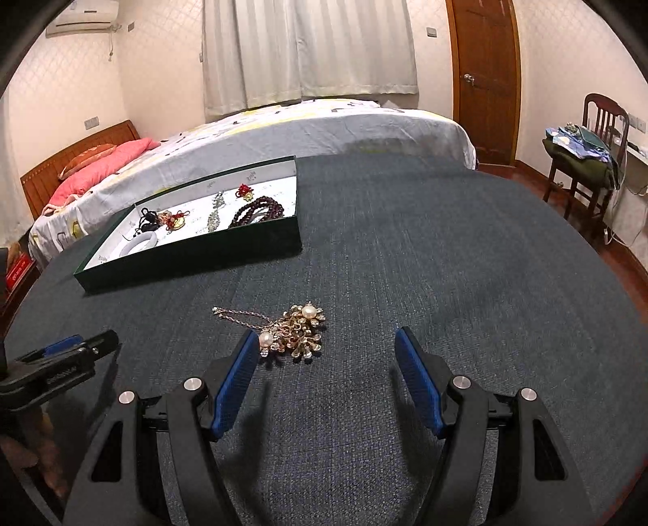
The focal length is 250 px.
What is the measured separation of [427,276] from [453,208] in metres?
0.13

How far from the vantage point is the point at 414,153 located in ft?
1.75

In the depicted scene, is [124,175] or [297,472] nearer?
[297,472]

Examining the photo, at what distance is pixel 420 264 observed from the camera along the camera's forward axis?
0.646ft

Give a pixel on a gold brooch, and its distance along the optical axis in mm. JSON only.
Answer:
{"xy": [298, 332], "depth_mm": 153}

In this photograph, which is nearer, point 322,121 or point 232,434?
point 232,434

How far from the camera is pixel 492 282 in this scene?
17.0 centimetres

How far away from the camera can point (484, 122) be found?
161.2 centimetres

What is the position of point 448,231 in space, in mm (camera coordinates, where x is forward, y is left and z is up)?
(228, -122, 41)

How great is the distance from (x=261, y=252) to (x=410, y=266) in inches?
5.25

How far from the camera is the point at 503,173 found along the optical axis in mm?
1738

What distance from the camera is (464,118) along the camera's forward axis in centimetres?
161.4

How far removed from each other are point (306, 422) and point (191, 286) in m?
0.16

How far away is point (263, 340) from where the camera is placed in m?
0.14

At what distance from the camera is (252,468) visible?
3.72 inches

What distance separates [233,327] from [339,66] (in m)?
1.92

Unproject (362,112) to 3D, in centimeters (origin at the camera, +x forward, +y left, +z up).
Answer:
(50.1, -8.2, 37.9)

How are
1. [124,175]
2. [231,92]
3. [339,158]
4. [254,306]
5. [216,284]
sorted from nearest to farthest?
[254,306], [216,284], [339,158], [124,175], [231,92]
